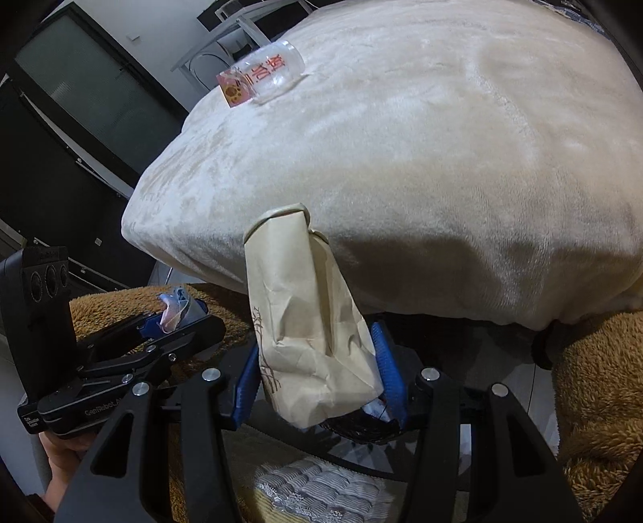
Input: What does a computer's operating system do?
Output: It manages the computer's hardware and lets other programs run on it.
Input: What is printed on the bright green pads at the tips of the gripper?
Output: The pads at the gripper's tips are blue, not green, and no print can be seen on them.
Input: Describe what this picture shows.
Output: A black gripper with blue pads holds a crumpled cream paper bag in front of a surface covered by a plush cream blanket, with a clear plastic container lying on top and brown fuzzy fabric on either side.
Input: How far from the wrapper at 176,309 is the creased brown paper bag at 305,322?
Output: Approx. 9.3 centimetres.
Input: Let me know how far beyond the wrapper at 176,309 pixel 348,258 sits along the viewing direction.
Output: Approx. 3.2 centimetres.
Input: Who's farther from the camera here, pixel 137,253 or pixel 352,100?
Output: Pixel 137,253.
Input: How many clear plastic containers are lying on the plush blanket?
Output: Just one
Input: In this picture, how far from the camera is the creased brown paper bag at 305,322?
Output: Approx. 8.8 centimetres.
